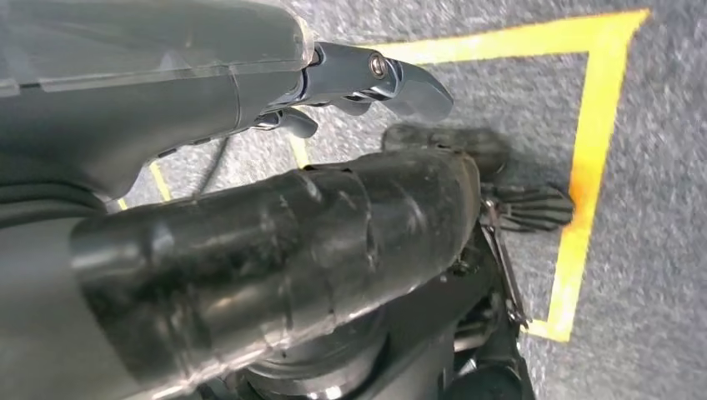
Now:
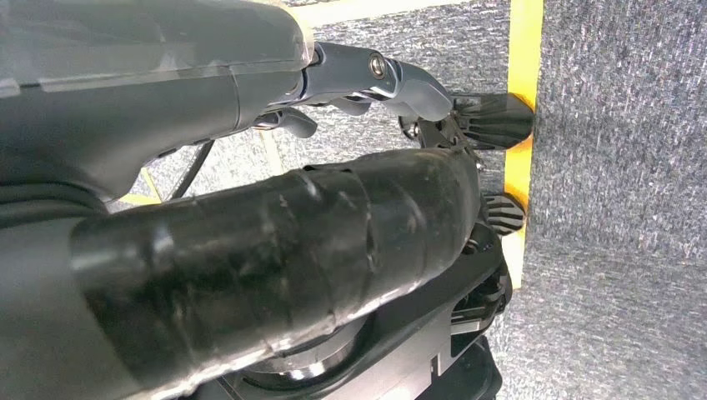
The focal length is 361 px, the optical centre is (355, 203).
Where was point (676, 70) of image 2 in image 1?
out of view
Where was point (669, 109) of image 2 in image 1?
out of view
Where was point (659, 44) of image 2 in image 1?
out of view
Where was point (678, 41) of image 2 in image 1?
out of view
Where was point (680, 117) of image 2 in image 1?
out of view
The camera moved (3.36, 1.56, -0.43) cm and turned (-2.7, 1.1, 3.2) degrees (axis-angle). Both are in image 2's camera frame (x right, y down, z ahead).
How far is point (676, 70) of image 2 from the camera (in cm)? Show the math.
Same point in image 1: out of view, so can't triangulate
Depth: about 18.1 cm
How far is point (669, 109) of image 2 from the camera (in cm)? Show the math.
Same point in image 1: out of view, so can't triangulate
Depth: about 19.0 cm
